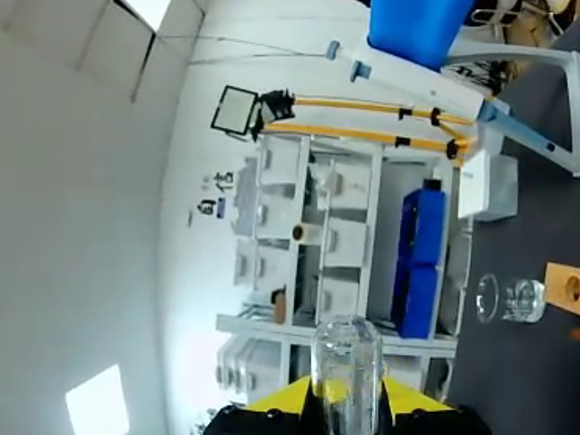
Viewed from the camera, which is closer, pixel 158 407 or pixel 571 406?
pixel 571 406

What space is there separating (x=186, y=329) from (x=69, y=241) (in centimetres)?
130.9

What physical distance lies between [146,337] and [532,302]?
279.1 cm

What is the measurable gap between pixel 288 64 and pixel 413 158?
49.68 inches

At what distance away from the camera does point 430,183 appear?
73.01 inches

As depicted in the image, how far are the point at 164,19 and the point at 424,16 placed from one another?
2714 mm

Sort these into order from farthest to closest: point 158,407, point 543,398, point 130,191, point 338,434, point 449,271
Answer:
point 158,407 > point 130,191 > point 449,271 > point 543,398 > point 338,434

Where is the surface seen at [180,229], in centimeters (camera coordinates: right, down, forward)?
(-90.8, 7.6, 262.8)

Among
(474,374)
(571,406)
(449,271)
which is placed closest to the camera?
(571,406)

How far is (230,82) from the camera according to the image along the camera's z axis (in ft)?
8.53

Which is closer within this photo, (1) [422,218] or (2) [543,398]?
(2) [543,398]

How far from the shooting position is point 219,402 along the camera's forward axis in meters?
2.51

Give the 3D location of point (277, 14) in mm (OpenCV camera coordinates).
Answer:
(-191, -1816, 2566)

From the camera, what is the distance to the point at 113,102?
74.86 inches

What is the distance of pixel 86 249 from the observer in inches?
71.92

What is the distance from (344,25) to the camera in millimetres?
2432

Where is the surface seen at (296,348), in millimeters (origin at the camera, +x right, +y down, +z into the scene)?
(25, 886, 2138)

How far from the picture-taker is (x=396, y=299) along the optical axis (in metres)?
2.10

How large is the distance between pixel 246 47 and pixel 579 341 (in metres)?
2.94

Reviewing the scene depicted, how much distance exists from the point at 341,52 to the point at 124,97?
2226 mm

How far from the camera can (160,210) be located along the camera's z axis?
8.727 feet

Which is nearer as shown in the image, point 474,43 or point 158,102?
point 474,43

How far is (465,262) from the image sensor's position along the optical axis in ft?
6.17
